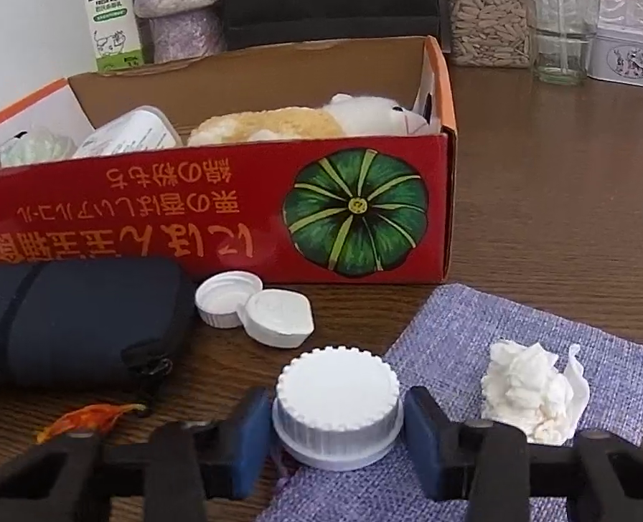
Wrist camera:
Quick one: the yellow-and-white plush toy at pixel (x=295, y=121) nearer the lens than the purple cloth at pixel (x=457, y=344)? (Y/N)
N.
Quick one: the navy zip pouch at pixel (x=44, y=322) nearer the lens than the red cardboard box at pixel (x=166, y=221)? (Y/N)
Y.
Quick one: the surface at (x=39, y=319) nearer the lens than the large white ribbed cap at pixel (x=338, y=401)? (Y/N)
N.
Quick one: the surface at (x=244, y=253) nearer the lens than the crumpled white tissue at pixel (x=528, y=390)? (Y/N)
N.
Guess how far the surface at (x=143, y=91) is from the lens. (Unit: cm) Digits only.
44
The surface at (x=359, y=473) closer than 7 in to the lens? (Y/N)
Y.
